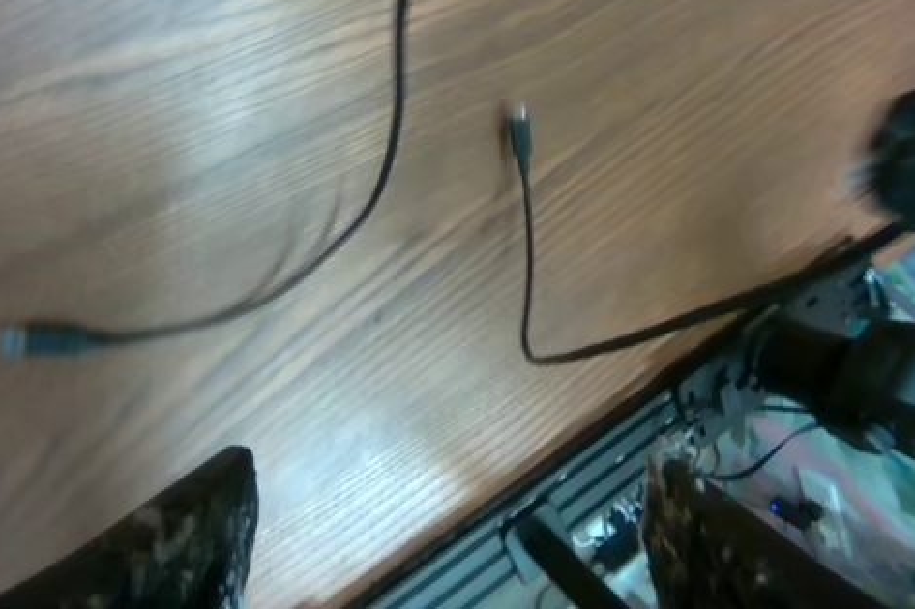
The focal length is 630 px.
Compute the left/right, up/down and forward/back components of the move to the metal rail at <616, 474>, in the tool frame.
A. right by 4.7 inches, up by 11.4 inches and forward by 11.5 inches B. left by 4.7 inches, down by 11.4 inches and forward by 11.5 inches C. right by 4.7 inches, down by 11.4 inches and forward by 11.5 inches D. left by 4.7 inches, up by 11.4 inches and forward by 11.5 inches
C
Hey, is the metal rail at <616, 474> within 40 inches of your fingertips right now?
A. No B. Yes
B
